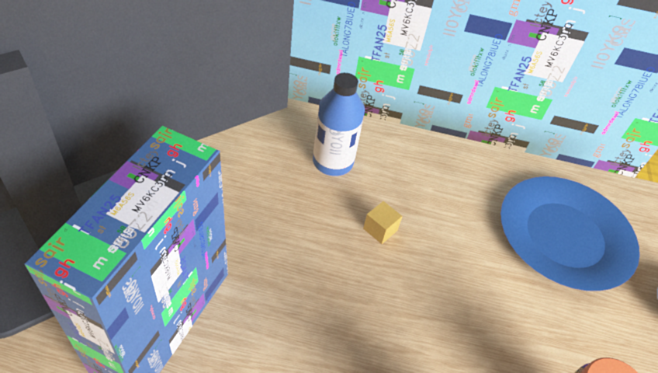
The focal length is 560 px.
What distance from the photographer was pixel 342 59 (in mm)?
985

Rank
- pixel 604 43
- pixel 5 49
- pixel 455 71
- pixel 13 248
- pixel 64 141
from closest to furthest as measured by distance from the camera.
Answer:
1. pixel 5 49
2. pixel 64 141
3. pixel 13 248
4. pixel 604 43
5. pixel 455 71

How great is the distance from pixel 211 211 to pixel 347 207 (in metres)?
0.25

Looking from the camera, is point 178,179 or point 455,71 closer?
point 178,179

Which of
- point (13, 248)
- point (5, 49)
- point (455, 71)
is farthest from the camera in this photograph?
point (455, 71)

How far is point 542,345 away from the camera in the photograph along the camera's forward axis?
657mm

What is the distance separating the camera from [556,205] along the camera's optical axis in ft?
2.60

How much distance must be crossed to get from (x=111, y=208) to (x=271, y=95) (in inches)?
11.46

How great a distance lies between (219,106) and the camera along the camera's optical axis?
653mm

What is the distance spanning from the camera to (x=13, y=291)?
2.038ft

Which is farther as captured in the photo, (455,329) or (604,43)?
(604,43)

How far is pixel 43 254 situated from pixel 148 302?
105 millimetres

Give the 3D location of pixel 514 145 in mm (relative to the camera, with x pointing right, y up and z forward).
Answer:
(345, 76, 1046)

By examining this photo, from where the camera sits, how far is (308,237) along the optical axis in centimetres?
71.9

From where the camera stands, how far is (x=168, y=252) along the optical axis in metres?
0.49

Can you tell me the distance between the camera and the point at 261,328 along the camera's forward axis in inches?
24.97

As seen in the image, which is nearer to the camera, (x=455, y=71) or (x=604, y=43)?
(x=604, y=43)

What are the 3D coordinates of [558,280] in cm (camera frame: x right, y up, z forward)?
(28.4, -11.7, 69.8)

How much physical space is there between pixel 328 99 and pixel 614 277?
42.5cm

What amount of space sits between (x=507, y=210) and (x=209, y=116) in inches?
16.20

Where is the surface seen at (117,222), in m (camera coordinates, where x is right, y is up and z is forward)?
(-0.167, -0.029, 0.446)

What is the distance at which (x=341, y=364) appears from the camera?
618mm

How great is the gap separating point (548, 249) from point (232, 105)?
0.45 meters
